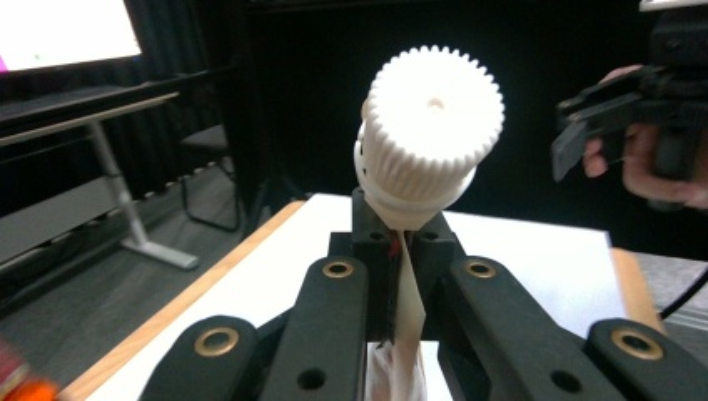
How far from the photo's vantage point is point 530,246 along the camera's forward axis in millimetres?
532

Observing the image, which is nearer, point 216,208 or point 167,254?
point 167,254

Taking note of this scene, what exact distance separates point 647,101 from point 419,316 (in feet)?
0.905

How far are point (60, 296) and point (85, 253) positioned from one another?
0.322 meters

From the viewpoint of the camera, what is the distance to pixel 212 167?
8.745 feet

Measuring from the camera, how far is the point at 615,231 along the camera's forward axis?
1.140m

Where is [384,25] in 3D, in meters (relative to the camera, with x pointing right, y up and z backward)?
(0.098, 0.560, -1.155)

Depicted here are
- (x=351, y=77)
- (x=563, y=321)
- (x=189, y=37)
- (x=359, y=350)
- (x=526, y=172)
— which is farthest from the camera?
(x=189, y=37)

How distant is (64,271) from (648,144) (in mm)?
2110

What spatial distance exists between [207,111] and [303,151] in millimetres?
1381

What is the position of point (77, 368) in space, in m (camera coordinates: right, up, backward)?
(-0.900, -0.544, -1.170)

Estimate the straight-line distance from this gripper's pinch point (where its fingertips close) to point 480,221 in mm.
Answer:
528

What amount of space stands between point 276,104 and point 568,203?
112.1cm

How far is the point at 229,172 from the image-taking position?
2259 mm

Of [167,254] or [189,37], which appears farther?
[189,37]

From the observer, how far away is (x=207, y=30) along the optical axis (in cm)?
132.4

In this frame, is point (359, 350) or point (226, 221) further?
point (226, 221)

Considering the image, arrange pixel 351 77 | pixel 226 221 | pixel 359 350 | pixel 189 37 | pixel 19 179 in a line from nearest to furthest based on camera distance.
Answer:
pixel 359 350
pixel 351 77
pixel 19 179
pixel 226 221
pixel 189 37

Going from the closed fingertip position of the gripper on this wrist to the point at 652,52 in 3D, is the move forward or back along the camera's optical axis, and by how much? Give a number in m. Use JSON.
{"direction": "forward", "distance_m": 0.136}

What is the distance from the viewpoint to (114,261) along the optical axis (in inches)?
66.71

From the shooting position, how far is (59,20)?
1286mm

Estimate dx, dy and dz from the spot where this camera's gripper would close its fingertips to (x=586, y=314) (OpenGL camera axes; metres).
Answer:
(0.256, -0.122, -0.297)

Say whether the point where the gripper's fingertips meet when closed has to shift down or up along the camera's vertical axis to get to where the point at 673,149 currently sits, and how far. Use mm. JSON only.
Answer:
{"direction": "up", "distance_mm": 45}

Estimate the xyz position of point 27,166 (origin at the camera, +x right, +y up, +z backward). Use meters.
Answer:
(-1.386, 0.148, -1.526)

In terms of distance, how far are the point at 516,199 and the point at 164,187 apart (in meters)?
2.124

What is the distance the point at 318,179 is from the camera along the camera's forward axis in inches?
61.20

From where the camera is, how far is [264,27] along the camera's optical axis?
1354 millimetres
